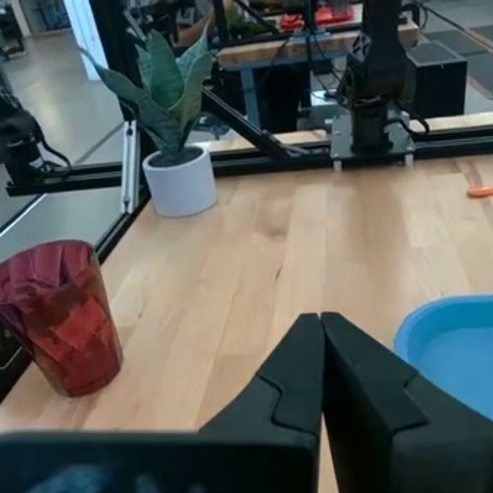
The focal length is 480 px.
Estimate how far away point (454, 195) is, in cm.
62.2
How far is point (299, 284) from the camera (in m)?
0.504
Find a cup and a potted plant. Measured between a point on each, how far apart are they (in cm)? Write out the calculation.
Cup: at (56, 335), depth ≈ 36.9 cm
Potted plant: at (163, 101), depth ≈ 63.5 cm
Offset in the image plane ≈ 27.3 cm
Depth offset = 63.5 - 36.9 = 26.6 cm
Distance = √(offset in the image plane² + depth offset²) = √(27.3² + 26.6²) = 38.1 cm
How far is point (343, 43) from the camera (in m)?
1.900
